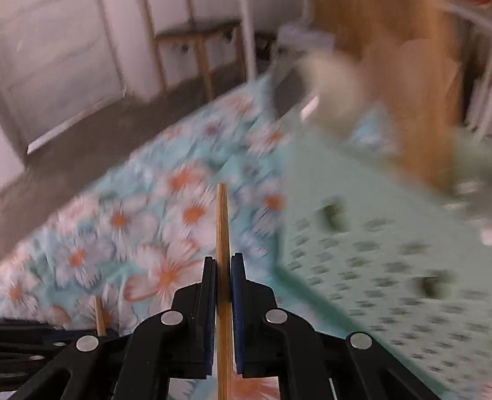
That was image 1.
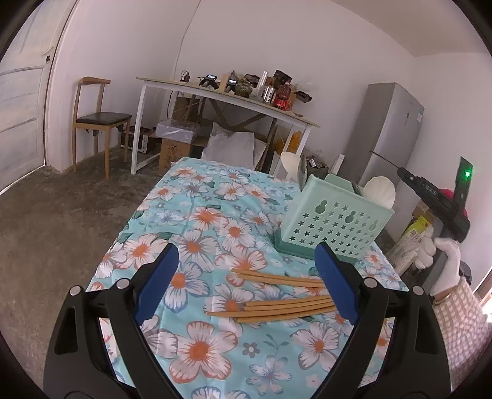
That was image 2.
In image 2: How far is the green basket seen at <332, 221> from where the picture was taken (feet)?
0.9 feet.
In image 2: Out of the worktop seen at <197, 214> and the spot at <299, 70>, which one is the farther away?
The spot at <299, 70>.
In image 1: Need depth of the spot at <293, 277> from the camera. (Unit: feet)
0.6 feet.
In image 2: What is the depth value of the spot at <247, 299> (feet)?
0.6 feet.
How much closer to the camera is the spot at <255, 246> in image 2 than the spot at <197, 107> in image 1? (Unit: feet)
3.6 feet.
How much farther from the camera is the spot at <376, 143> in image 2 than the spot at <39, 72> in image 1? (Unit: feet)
1.6 feet.
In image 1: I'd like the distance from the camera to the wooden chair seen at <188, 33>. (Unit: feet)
3.8 feet.
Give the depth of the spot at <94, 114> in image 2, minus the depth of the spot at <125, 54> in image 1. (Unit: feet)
-1.1 feet.
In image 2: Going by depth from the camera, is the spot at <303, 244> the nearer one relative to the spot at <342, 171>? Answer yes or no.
Yes.
